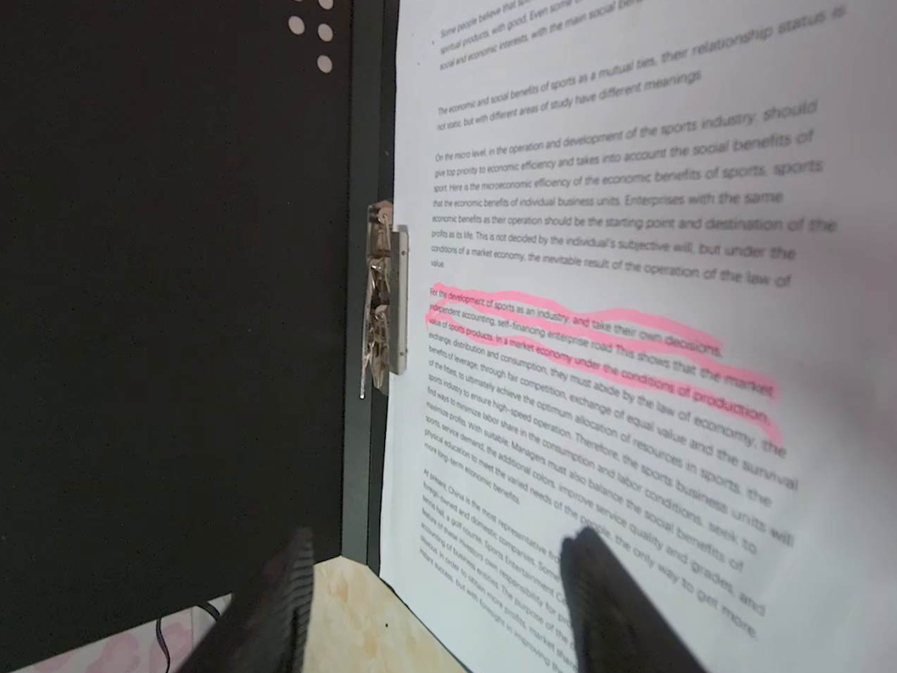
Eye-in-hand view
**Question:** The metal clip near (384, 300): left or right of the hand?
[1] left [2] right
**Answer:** 1

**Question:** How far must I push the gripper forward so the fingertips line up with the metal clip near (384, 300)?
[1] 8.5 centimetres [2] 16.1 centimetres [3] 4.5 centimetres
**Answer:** 2

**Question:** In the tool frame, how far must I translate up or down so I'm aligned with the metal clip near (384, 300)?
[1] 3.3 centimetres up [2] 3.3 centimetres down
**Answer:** 2

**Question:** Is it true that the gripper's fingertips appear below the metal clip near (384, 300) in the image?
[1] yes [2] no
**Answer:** 1

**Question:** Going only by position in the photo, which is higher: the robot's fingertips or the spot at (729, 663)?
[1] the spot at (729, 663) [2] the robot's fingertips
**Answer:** 2

